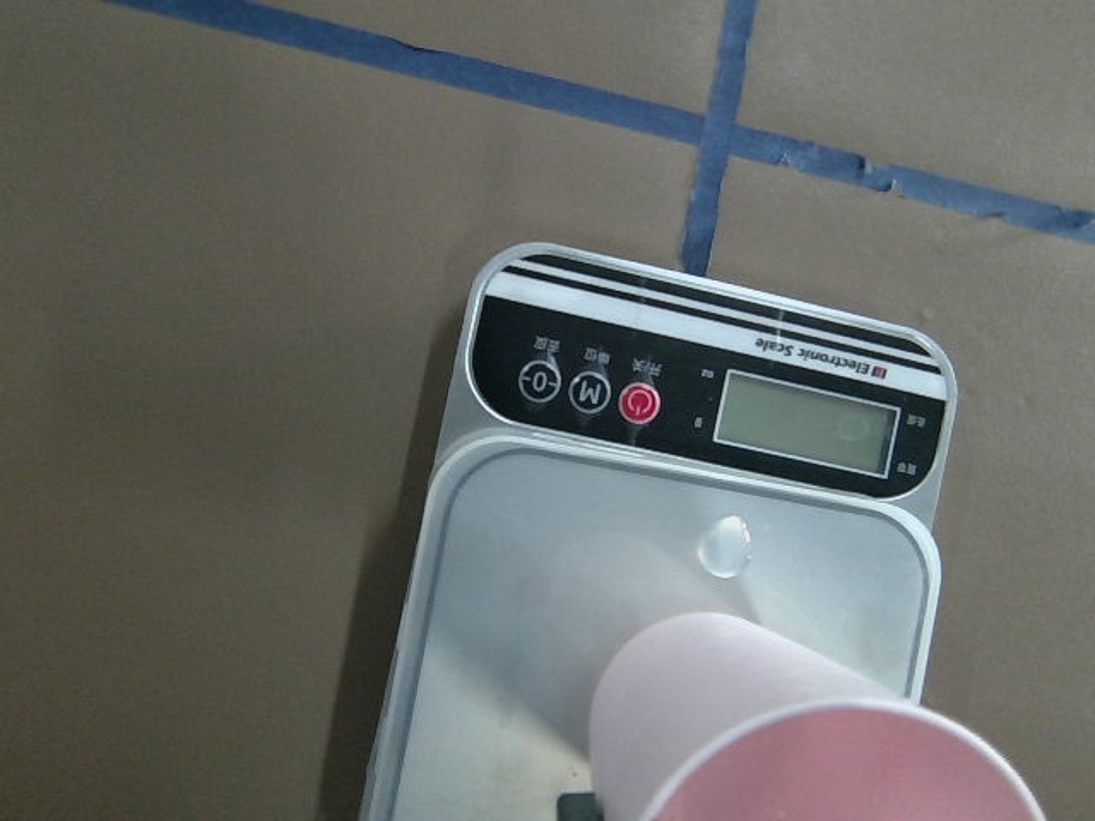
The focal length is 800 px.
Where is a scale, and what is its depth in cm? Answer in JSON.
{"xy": [671, 443], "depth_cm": 22.8}
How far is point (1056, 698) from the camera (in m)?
0.263
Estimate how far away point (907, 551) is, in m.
0.228
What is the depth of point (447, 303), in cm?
23.8
